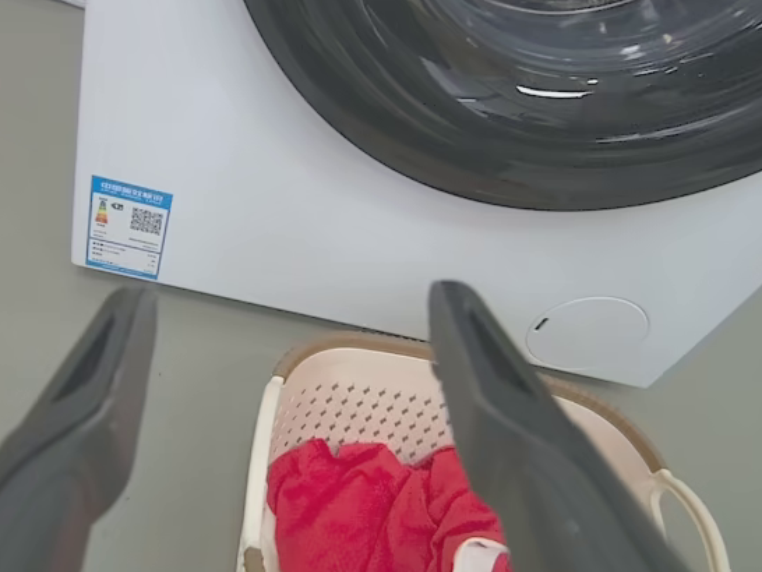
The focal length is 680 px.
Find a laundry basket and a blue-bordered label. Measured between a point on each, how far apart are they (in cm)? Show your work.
Laundry basket: pixel (352, 392), depth ≈ 57.0 cm
Blue-bordered label: pixel (129, 207), depth ≈ 64.7 cm
Gap in the image plane ≈ 26.1 cm
Depth gap = 64.7 − 57.0 = 7.7 cm
Total distance = √(gap in the image plane² + depth gap²) = √(26.1² + 7.7²) = 27.2 cm
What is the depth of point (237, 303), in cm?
73.3
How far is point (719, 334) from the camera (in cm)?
93.6
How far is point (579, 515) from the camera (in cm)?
6.8
